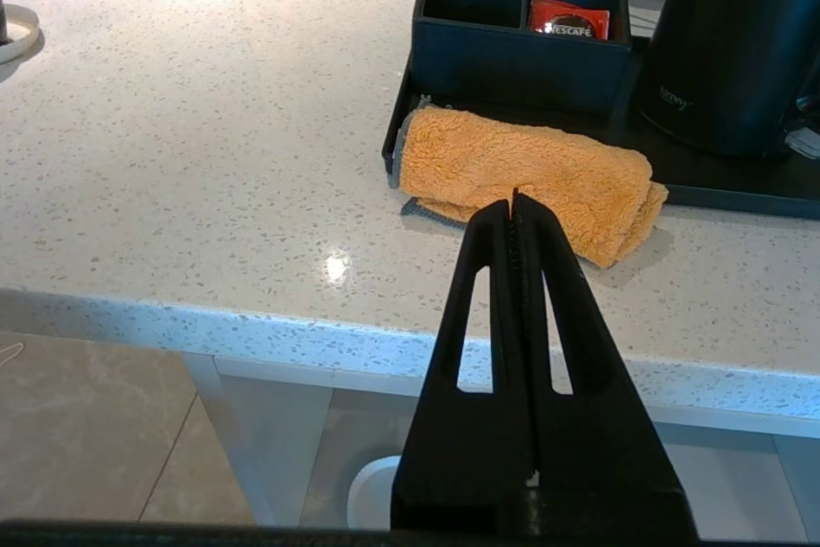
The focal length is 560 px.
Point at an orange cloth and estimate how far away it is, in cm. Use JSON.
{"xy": [477, 156], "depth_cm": 31.8}
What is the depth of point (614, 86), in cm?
42.3
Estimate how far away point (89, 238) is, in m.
0.305
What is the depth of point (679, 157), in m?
0.407
